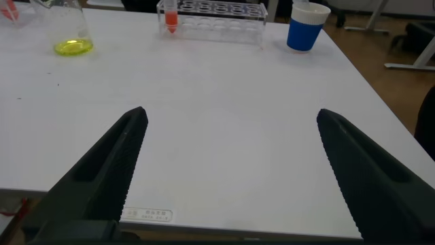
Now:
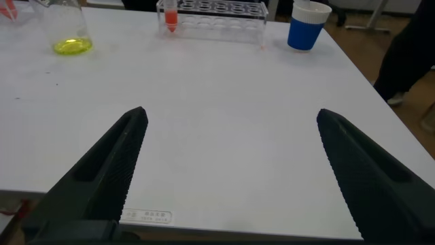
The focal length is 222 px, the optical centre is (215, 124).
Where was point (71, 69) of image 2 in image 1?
[72, 70]
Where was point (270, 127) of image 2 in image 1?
[269, 127]
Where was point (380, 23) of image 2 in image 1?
[380, 24]
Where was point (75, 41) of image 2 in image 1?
[75, 41]
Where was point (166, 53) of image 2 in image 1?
[167, 54]
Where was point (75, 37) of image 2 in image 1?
[76, 38]
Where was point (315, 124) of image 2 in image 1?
[314, 124]
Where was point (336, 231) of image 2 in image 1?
[335, 230]
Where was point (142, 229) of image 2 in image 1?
[143, 227]
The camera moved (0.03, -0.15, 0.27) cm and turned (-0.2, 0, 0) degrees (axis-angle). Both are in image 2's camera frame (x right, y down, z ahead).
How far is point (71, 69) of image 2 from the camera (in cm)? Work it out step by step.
Same point in image 1: (72, 70)
Lens distortion: small
Without the rotation = (72, 70) rotated by (0.2, 0, 0) degrees = (72, 69)
Disparity in x = 72 - 71 = 1 px, too small to triangulate
Depth ≈ 39.2 cm
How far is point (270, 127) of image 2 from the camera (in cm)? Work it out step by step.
Same point in image 1: (269, 127)
Lens distortion: small
Without the rotation = (269, 127) rotated by (0.2, 0, 0) degrees = (269, 126)
Disparity in x = 269 - 270 = -1 px, too small to triangulate
Depth ≈ 31.9 cm
